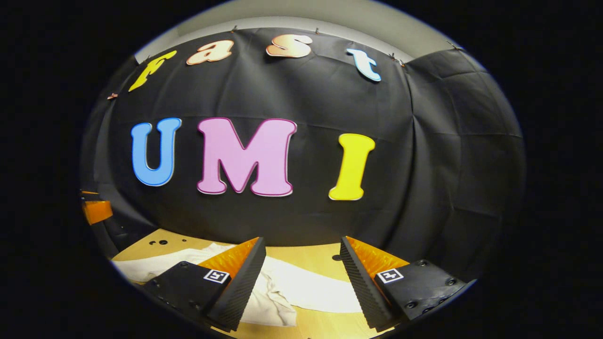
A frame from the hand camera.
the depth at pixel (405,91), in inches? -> 24.8 inches
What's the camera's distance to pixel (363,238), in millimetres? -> 706 millimetres
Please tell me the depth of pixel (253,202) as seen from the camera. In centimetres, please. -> 54.3 centimetres
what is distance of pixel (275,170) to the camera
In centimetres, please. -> 53.2 centimetres
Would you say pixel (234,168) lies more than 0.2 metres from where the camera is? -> yes
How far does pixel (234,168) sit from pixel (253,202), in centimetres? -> 16.1 centimetres
